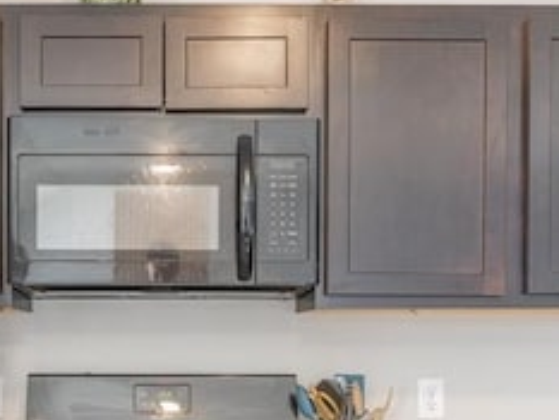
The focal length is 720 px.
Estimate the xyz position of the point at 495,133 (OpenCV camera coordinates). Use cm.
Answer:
(53, -18, 200)

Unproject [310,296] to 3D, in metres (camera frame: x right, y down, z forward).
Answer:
(0.07, 0.23, 1.94)

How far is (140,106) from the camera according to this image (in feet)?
6.14

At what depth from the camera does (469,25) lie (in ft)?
6.64

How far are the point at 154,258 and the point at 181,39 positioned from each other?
560mm

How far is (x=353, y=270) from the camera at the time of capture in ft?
6.24

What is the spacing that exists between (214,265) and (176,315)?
400 mm

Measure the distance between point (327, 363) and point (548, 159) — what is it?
80 centimetres

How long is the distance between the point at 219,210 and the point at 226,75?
35cm

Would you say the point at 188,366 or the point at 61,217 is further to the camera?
the point at 188,366

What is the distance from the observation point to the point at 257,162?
186 cm

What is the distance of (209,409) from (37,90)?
100 centimetres

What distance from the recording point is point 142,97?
1875 mm

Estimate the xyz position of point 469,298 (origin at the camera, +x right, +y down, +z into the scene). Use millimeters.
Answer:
(476, 240, 1954)

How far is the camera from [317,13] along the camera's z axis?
198 cm

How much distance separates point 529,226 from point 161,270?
0.94 meters

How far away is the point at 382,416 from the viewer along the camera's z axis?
6.96ft

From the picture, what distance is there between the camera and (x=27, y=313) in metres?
2.07

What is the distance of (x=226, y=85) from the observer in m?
1.91
